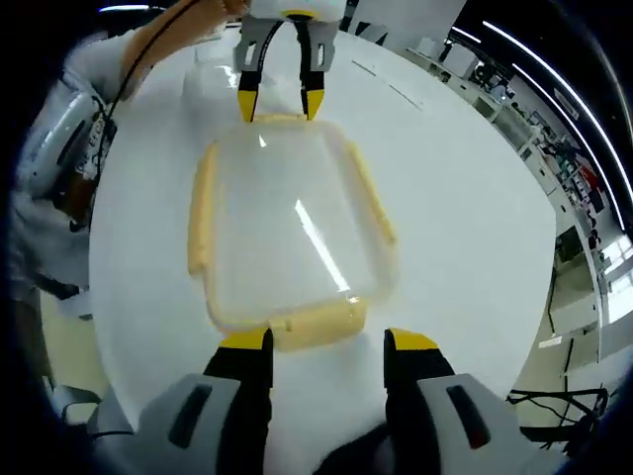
Any idea how far the point at (237, 123) is from the point at (296, 319) (centimetres)? Just the number.
=> 22.7
Any idea how far the point at (191, 188) is from the point at (464, 139) (centimetres)? Just the number.
=> 51.7
Any idea how far the point at (308, 131) is from the point at (472, 308) (centimetres)? Just the number.
=> 26.8
Please report the distance between the lens and the point at (428, 142). Use centimetres. Just the number.
=> 28.7
